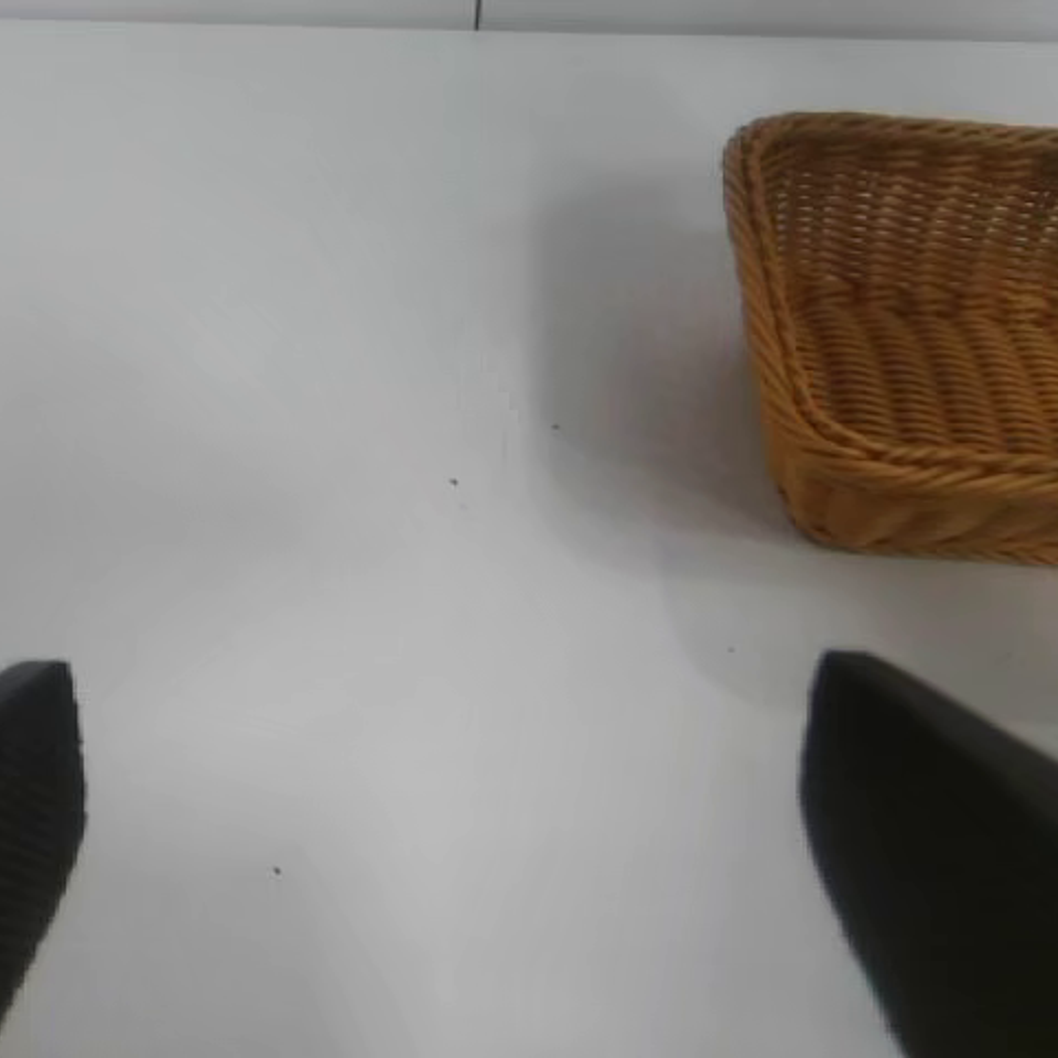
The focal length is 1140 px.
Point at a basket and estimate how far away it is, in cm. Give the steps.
Position in the image: (944, 274)
Edge pixels: (936, 122), (936, 554)
Size in pixels = 554 - 122 = 432 px
Actual size ≈ 17.8 cm
Depth = focal length × actual size / size in pixels = 1140 × 17.8 / 432 = 47.0 cm
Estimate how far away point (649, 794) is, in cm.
38.2
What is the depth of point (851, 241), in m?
0.499
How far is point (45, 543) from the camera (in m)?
0.429
